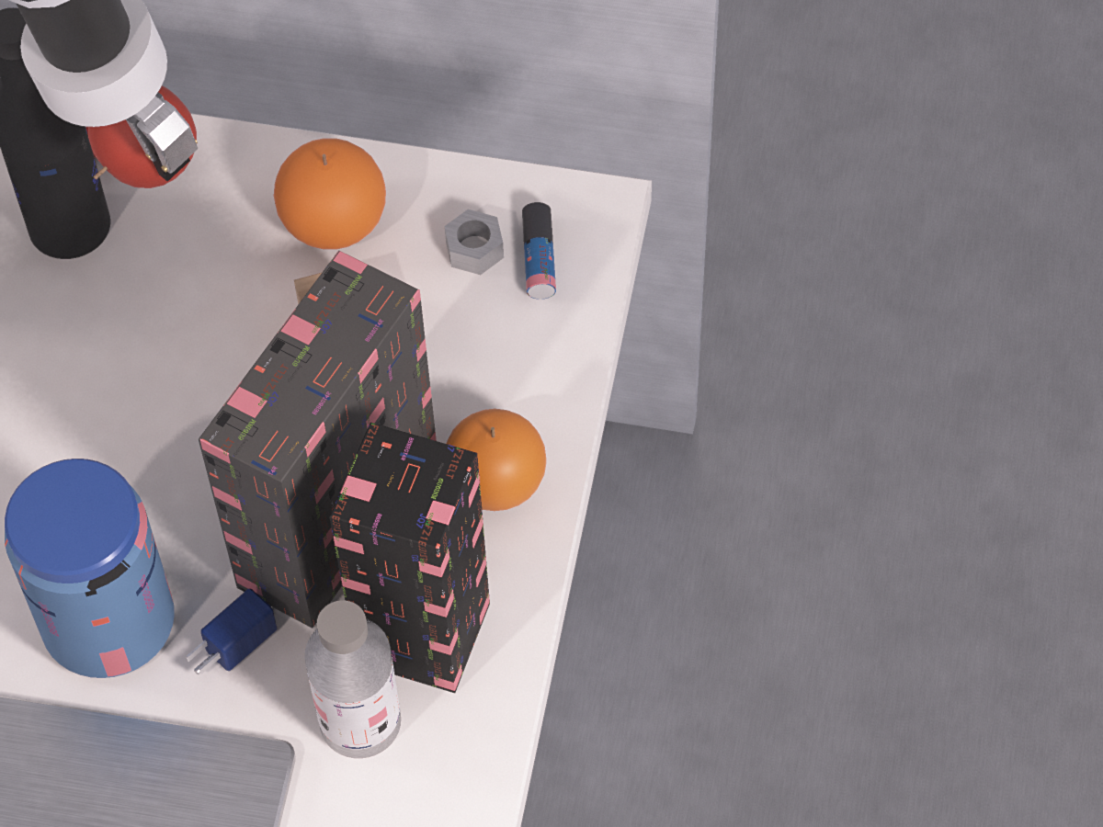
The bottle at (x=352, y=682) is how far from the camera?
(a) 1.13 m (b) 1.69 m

(b)

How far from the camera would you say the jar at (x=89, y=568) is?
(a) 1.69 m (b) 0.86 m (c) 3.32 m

(a)

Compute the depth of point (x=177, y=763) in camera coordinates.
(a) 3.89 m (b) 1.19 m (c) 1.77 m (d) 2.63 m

(c)

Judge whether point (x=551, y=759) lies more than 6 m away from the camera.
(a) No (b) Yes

(a)

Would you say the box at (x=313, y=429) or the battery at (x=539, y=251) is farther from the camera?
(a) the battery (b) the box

(a)

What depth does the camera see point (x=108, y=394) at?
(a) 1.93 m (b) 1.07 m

(a)

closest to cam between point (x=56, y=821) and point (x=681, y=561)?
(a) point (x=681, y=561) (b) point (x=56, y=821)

(b)

